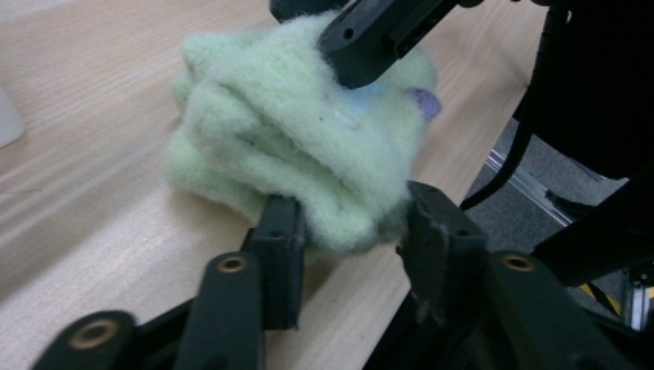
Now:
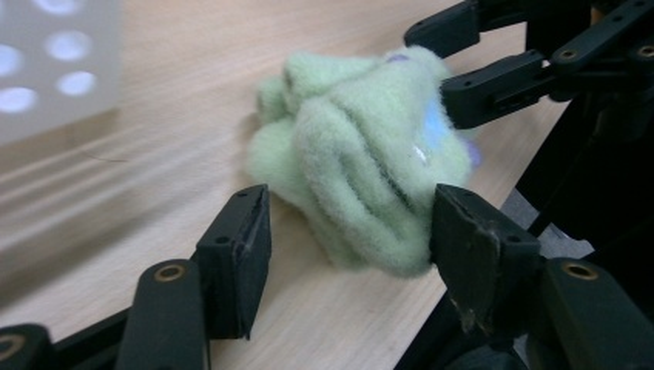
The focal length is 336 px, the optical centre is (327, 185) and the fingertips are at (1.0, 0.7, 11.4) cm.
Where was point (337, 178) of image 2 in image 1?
[247, 156]
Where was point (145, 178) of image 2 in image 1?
[64, 202]
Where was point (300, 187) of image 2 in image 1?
[216, 182]
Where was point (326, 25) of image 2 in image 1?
[258, 5]
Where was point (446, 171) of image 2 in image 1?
[383, 131]
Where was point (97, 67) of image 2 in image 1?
out of view
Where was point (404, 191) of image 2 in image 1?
[321, 162]
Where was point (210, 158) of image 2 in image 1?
[136, 169]
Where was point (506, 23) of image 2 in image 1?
out of view
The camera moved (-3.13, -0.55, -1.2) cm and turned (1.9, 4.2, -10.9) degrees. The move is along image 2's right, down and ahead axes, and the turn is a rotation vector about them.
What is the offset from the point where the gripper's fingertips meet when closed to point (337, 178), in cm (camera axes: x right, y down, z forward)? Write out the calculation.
Same point in image 1: (247, 156)
Lens distortion: small
Without the rotation = (247, 156) rotated by (-1.9, -4.2, 10.9) degrees = (227, 149)
Parallax in x = 227 − 337 = -110 px
Pixels from centre = 227 − 327 = -100 px
Depth = (focal length × move right − pixels from centre × move ahead) ÷ parallax = (336 × (-3.13) − (-100) × (-1.2)) ÷ (-110) = (-1051.68 − 120) ÷ (-110) = -1171.68 ÷ (-110) = 10.7 cm
Right of the camera = (x − centre x) × depth ÷ focal length = (337 − 327) × 10.7 ÷ 336 = 0.3 cm
Down from the camera = (y − centre y) × depth ÷ focal length = (178 − 185) × 10.7 ÷ 336 = -0.2 cm
Offset = (right, down, depth) − fingertips = (0.3, -0.2, 10.7) − (1.0, 0.7, 11.4) = (-0.7, -0.9, -0.7) cm
Between the fingers? maybe
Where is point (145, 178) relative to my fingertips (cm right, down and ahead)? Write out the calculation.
Same point in image 1: (64, 202)
Lens distortion: small
Without the rotation = (64, 202) rotated by (-1.9, -4.2, 10.9) degrees = (23, 159)
Parallax in x = 23 − 145 = -122 px
Pixels from centre = 23 − 327 = -304 px
Depth = (focal length × move right − pixels from centre × move ahead) ÷ parallax = (336 × (-3.13) − (-304) × (-1.2)) ÷ (-122) = (-1051.68 − 364.8) ÷ (-122) = -1416.48 ÷ (-122) = 11.6 cm
Right of the camera = (x − centre x) × depth ÷ focal length = (145 − 327) × 11.6 ÷ 336 = -6.3 cm
Down from the camera = (y − centre y) × depth ÷ focal length = (178 − 185) × 11.6 ÷ 336 = -0.2 cm
Offset = (right, down, depth) − fingertips = (-6.3, -0.2, 11.6) − (1.0, 0.7, 11.4) = (-7.3, -0.9, 0.2) cm
Between the fingers? no
